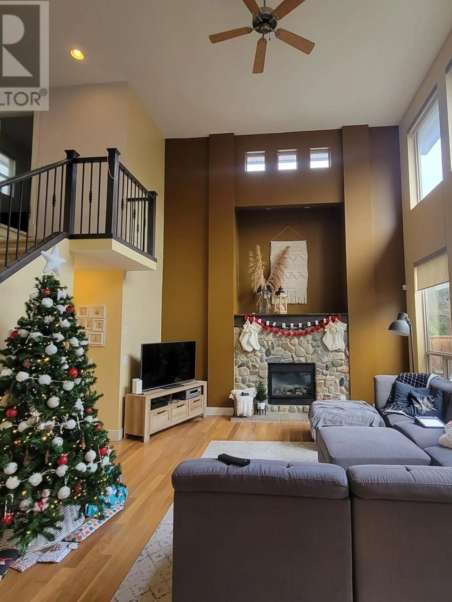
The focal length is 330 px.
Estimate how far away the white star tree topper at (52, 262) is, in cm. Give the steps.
Edges: (57, 246), (57, 275)
Actual size ≈ 23.7 cm
Apparent size = 275 - 246 = 29 px
Depth = focal length × actual size / apparent size = 330 × 23.7 / 29 = 269.7 cm
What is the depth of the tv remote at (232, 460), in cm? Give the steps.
Edges: (217, 457), (249, 464)
Actual size ≈ 14.5 cm
Apparent size = √((249 - 217)² + (464 - 457)²) = 33 px
Depth = focal length × actual size / apparent size = 330 × 14.5 / 33 = 145.0 cm
